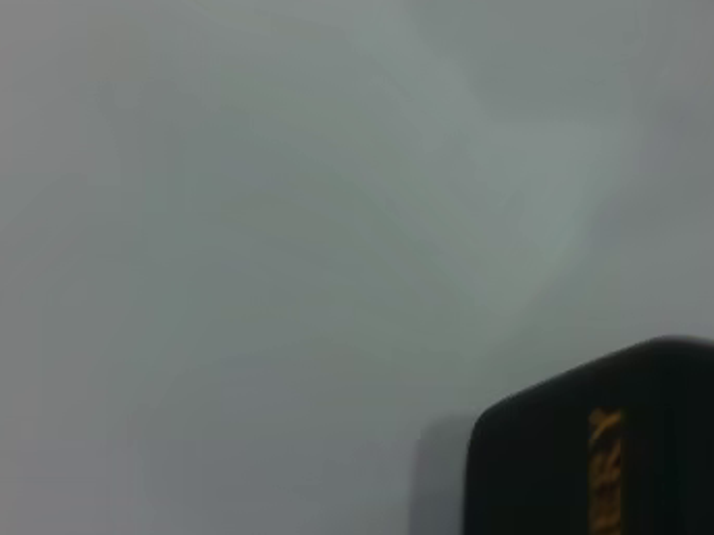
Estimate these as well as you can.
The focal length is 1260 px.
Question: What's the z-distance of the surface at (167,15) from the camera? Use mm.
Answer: It's about 301 mm away.

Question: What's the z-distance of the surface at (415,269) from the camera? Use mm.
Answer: 276 mm.

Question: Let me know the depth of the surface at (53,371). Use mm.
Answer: About 271 mm.

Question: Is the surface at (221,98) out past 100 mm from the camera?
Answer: yes

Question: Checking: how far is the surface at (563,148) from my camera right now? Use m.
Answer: Roughly 0.285 m from the viewpoint.

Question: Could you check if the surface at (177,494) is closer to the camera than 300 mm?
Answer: yes

